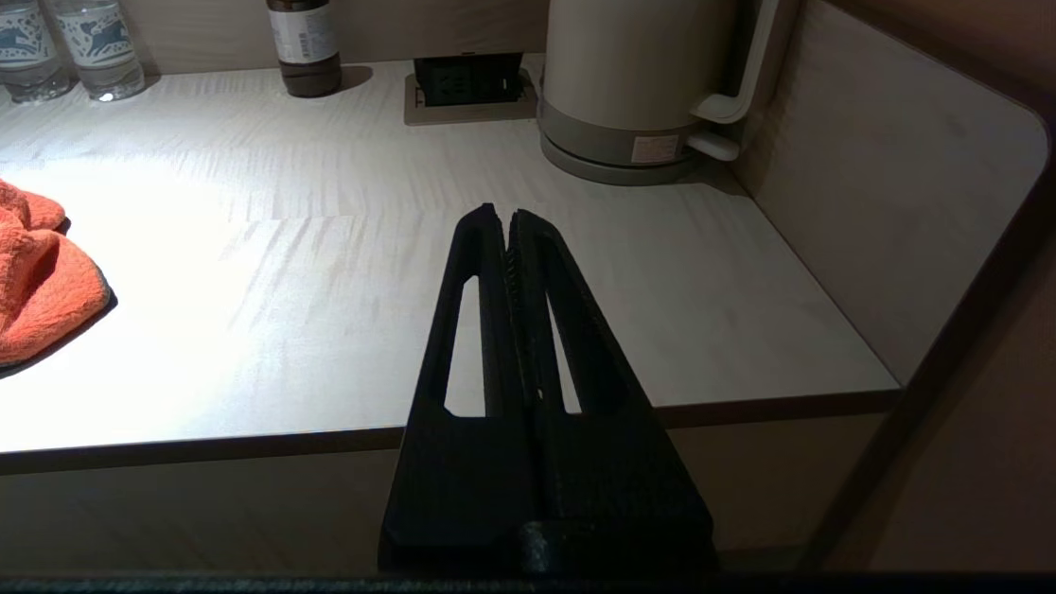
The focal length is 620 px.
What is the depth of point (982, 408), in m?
0.303
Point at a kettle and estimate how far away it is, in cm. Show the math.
Position in the image: (642, 10)
Edge pixels: (548, 33), (777, 60)
Apparent size = sqrt((777 - 548)^2 + (60 - 33)^2) = 231 px
True size ≈ 16.8 cm
Depth = focal length * true size / apparent size = 620 * 16.8 / 231 = 45.1 cm
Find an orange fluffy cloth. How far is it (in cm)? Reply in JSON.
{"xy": [16, 288], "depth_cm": 36.7}
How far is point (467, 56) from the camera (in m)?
0.628
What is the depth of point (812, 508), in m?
0.396
